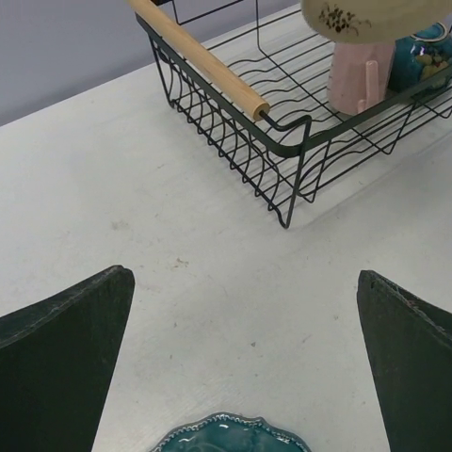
- Suppose a fan blew on the pink cup from the side that faces the centre of the picture. Which way would it get pushed, left or right?
a: right
b: left
- a
- Which edge of the photo, right or left, is the pink cup farther from?
a: right
b: left
- b
